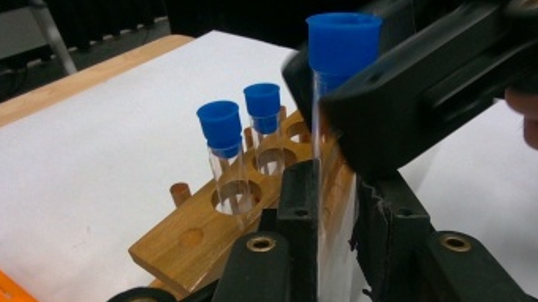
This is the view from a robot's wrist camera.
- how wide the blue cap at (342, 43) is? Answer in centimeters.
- The real-world width of the blue cap at (342, 43) is close to 1.4 centimeters.
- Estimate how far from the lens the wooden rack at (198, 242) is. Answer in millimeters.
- The distance between the lens and the wooden rack at (198, 242) is 137 millimeters.
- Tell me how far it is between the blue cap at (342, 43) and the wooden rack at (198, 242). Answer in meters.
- Measured point to point, the blue cap at (342, 43) and the wooden rack at (198, 242) are 0.102 meters apart.
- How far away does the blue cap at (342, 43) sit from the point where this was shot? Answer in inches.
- Measured from the camera, the blue cap at (342, 43) is 2.5 inches away.
